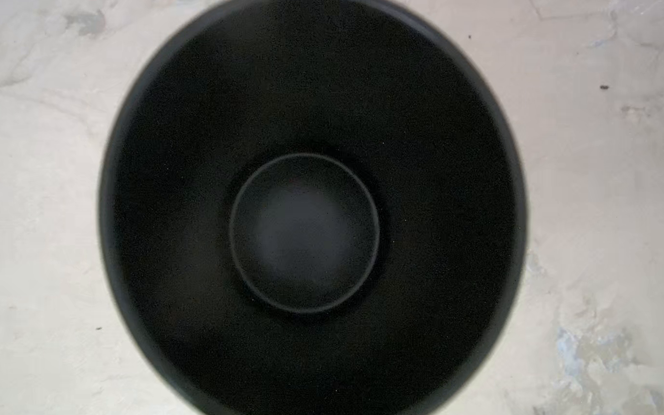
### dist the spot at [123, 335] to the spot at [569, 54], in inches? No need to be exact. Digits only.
11

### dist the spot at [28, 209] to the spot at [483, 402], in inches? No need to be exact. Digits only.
10

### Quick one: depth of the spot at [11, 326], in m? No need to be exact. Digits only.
0.15

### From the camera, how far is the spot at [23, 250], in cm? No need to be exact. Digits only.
15

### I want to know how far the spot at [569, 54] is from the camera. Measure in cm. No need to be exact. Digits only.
21

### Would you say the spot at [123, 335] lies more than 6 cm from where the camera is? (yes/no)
yes

